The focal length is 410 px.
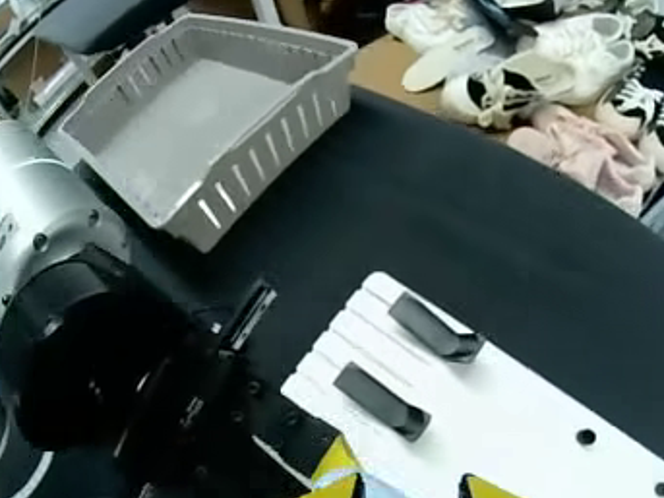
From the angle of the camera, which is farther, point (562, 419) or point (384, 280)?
point (384, 280)

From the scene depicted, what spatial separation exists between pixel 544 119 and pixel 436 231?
45.3 centimetres

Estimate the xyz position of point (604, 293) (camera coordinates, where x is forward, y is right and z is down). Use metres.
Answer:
(0.271, 0.215, 0.029)

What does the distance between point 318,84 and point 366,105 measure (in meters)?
0.084

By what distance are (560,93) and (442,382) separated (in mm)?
631

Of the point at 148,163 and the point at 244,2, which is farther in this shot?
the point at 244,2

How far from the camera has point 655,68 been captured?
0.606 meters

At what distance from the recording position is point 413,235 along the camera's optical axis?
33.4 centimetres

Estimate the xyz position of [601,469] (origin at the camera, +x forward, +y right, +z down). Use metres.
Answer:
(0.203, 0.181, 0.147)

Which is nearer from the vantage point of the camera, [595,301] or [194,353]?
[194,353]

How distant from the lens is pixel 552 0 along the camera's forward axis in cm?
64.3

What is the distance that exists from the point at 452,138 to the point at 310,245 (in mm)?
172

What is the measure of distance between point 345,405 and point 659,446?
0.242m

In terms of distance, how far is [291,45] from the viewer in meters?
0.420

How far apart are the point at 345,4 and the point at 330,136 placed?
1417 millimetres

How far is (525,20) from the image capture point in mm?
706

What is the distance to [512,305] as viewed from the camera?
0.935ft

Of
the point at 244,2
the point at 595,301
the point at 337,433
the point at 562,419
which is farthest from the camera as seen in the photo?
the point at 244,2

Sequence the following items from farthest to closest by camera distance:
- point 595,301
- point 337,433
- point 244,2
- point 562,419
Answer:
point 244,2
point 595,301
point 562,419
point 337,433

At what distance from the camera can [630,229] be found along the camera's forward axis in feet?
0.961

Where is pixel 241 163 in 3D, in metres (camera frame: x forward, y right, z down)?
(0.344, -0.080, -0.075)

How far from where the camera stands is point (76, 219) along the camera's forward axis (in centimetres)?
18.4

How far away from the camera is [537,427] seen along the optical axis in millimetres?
231
